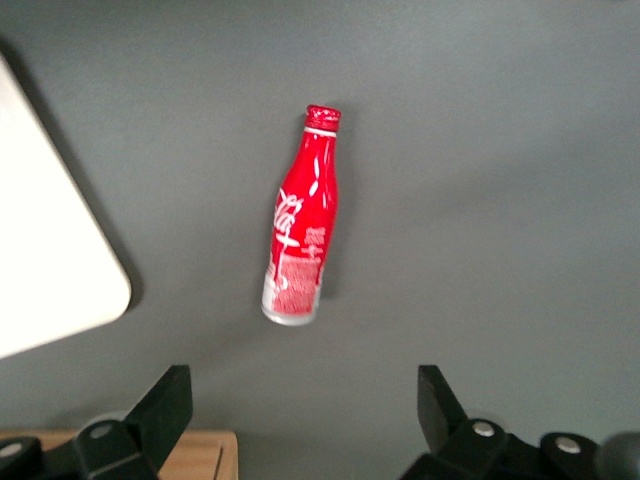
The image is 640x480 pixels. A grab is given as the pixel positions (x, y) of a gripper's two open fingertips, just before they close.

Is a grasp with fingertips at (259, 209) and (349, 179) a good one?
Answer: Yes

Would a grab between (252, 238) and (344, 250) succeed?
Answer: Yes

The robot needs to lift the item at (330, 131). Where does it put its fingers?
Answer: [[262, 209], [343, 222]]

